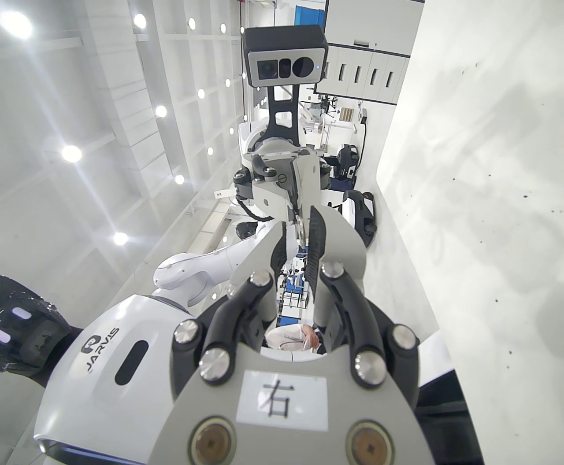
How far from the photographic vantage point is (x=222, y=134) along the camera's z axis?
5.29 metres

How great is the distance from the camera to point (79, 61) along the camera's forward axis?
2287mm

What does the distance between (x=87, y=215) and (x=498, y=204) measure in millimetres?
3972

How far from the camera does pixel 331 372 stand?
5.5 cm

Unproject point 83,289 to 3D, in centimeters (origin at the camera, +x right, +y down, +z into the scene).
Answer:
(-298.9, 106.0, 292.9)

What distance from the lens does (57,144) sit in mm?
2306

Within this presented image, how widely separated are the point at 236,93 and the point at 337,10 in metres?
4.56

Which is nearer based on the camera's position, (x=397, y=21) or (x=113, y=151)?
(x=397, y=21)

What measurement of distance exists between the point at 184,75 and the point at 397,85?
378.4cm

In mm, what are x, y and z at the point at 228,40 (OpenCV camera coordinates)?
(-1240, -4087, 4584)

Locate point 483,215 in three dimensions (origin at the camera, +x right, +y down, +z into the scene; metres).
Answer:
(0.188, -0.004, 0.187)

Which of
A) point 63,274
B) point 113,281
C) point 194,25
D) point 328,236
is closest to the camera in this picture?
point 328,236

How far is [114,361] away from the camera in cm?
31.1

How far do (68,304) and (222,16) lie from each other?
605.2cm

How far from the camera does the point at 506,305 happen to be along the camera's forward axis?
0.491ft

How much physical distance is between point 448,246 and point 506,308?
90 mm

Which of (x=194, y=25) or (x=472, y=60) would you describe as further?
(x=194, y=25)

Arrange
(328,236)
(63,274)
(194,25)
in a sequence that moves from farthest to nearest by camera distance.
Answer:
(194,25), (63,274), (328,236)

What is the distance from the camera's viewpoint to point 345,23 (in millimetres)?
1473

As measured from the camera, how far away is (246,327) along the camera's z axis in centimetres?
7.2

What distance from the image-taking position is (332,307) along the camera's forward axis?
0.08 m

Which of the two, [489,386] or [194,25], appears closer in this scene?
[489,386]

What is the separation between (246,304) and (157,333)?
0.41 m
